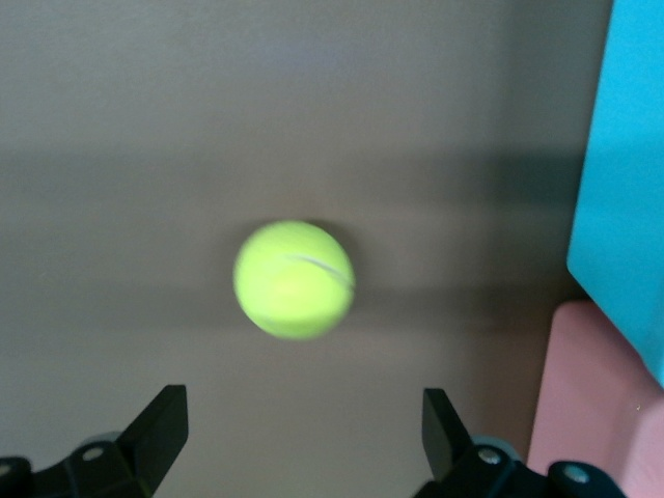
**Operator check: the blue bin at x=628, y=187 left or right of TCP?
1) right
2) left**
1) right

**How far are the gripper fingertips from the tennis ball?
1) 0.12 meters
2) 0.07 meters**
2) 0.07 meters

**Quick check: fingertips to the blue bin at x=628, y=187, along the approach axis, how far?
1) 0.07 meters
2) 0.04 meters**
2) 0.04 meters

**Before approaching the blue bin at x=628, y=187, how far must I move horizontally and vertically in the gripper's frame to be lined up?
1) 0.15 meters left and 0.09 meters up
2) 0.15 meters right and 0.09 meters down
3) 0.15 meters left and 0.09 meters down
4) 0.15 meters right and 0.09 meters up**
4) 0.15 meters right and 0.09 meters up

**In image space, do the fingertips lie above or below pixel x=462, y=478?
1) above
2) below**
1) above

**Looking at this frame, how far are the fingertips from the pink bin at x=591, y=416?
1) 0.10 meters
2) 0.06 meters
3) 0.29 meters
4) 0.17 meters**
4) 0.17 meters

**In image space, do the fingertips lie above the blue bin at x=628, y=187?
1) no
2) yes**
1) no

